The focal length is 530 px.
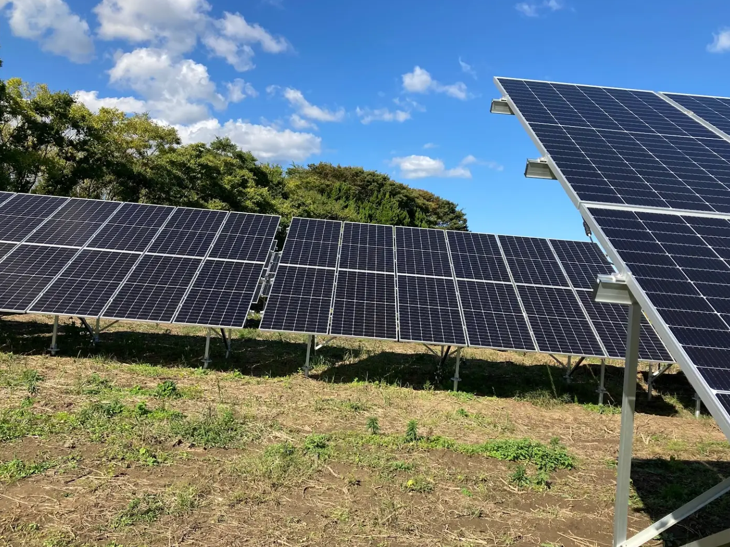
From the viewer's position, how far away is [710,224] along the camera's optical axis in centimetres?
647

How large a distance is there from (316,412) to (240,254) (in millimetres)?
5751

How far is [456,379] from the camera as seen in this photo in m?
13.1

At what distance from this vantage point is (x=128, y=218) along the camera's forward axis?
16.1 meters

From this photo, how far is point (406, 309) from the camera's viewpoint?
13.4 m

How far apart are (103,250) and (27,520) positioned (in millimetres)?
9501

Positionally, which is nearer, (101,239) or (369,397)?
(369,397)

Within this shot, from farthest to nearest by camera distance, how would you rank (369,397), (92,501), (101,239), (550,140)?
(101,239), (369,397), (550,140), (92,501)

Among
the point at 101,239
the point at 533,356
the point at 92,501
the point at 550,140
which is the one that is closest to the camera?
the point at 92,501

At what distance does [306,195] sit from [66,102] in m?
18.3

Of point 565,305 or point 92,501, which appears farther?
point 565,305

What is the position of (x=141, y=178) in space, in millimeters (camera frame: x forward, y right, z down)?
(30808, -13015, -5550)

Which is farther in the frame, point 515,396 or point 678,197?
point 515,396

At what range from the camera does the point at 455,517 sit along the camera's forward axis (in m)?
7.11

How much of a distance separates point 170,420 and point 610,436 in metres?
8.77

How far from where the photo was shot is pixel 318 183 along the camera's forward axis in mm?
51610

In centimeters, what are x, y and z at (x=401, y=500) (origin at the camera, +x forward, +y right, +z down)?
(742, 52, 321)

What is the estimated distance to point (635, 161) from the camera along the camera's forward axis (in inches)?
329

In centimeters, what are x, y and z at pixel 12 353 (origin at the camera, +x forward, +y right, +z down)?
(1299, -864, 197)

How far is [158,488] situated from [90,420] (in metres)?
2.87

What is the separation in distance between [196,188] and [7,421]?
2457 cm

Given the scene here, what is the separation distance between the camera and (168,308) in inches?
495

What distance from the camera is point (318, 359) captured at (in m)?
14.7
